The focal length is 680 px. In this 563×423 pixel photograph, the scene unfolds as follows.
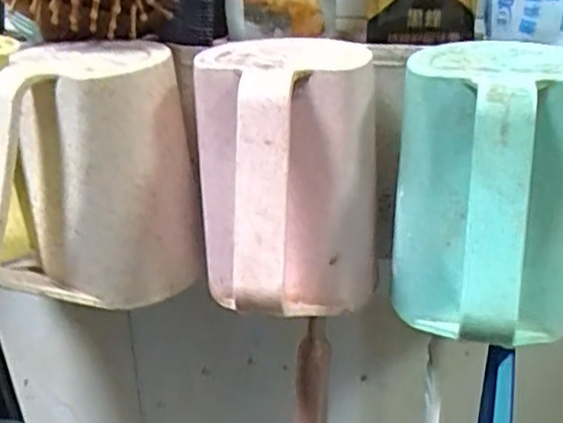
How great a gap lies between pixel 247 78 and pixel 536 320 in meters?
0.13

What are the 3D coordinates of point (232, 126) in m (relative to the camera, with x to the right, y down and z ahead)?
(-0.017, -0.029, 0.236)

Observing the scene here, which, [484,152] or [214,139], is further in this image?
[214,139]

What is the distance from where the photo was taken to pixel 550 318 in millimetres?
244

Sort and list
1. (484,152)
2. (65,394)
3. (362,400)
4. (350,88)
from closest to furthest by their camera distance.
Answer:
(484,152)
(350,88)
(362,400)
(65,394)

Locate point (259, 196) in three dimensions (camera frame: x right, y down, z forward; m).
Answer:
(-0.007, -0.005, 0.227)

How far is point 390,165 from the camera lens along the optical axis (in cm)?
29.2

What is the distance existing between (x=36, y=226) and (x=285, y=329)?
0.16 m

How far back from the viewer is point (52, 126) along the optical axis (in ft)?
0.87

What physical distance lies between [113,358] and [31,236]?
0.17 m

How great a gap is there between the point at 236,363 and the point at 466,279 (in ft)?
0.77

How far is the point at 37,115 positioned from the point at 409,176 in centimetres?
14.6

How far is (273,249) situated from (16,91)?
0.364 feet

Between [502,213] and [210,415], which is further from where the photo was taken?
[210,415]

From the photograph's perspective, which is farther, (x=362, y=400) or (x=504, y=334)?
(x=362, y=400)

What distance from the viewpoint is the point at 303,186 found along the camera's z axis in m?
0.25

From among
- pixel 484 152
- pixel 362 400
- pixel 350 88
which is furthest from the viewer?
pixel 362 400

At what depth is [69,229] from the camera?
274mm

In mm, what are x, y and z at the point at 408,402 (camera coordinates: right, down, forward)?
(75, 112, 397)

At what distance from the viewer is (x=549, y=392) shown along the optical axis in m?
0.38

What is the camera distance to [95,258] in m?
0.28

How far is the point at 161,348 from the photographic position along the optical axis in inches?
16.73

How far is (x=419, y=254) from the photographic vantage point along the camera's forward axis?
0.818 feet
